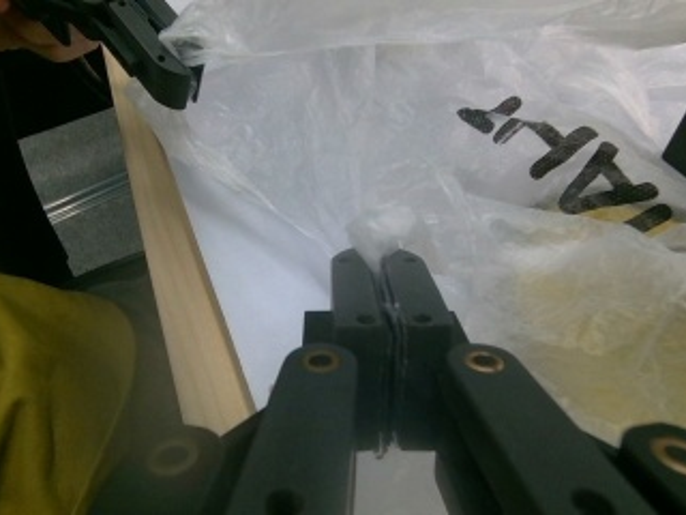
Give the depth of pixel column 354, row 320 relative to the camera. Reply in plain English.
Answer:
Roughly 8.1 cm from the viewpoint.
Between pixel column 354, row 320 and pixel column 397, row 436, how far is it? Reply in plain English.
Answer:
Just about 2.2 cm.
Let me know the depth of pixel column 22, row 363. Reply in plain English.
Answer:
Pixel column 22, row 363 sits about 23.3 cm away.
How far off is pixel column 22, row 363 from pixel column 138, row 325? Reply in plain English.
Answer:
Close to 7.7 cm.
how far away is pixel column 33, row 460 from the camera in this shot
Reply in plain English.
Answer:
20.8 cm or so.
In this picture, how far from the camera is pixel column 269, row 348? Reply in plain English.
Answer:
17.0 cm from the camera.
